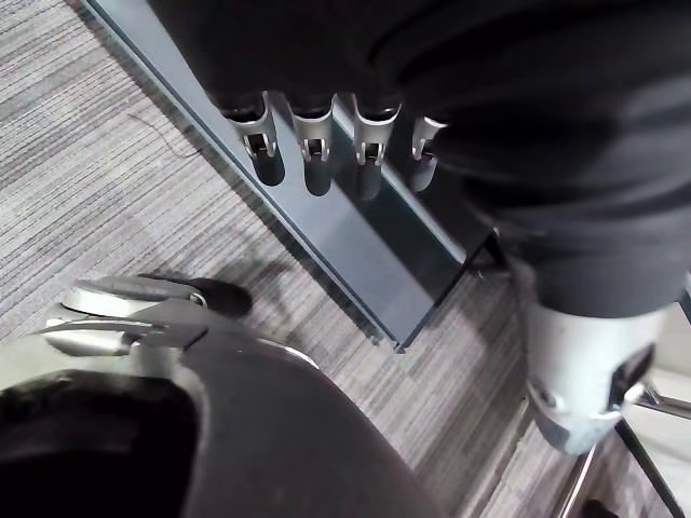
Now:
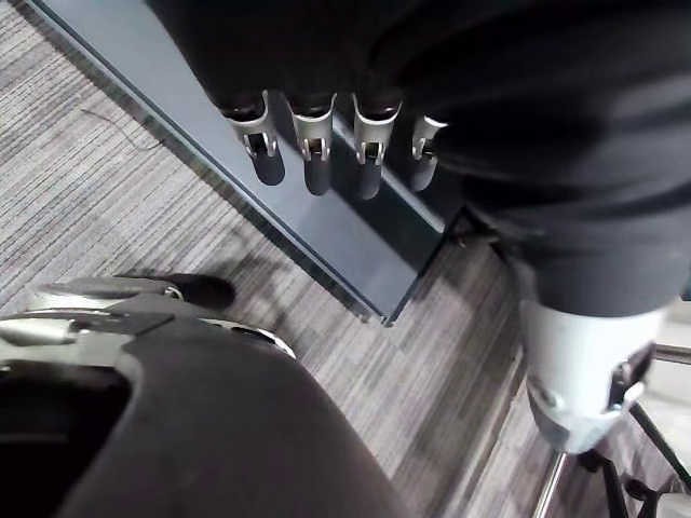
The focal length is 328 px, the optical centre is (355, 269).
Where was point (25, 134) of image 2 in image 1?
[72, 132]
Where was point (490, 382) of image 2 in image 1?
[498, 419]
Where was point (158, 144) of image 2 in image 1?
[195, 152]
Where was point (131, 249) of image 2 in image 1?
[158, 250]
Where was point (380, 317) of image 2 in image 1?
[393, 342]
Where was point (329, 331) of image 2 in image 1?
[339, 350]
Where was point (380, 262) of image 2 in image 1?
[398, 287]
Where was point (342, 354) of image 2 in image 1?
[350, 374]
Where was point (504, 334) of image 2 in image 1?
[516, 370]
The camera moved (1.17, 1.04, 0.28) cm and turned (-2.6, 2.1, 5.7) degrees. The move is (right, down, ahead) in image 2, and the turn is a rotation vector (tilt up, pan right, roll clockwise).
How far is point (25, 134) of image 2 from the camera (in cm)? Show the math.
Match in image 1: (72, 132)
Lens distortion: small
Corrected for the turn = (72, 132) rotated by (2.6, -2.1, -5.7) degrees = (31, 140)
Parallax in x = 31 - 25 = 6 px, too small to triangulate
Depth: about 47.7 cm
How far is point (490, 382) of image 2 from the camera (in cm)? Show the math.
Match in image 1: (498, 419)
Lens distortion: small
Corrected for the turn = (498, 419) rotated by (2.6, -2.1, -5.7) degrees = (494, 385)
Parallax in x = 494 - 490 = 4 px, too small to triangulate
Depth: about 81.4 cm
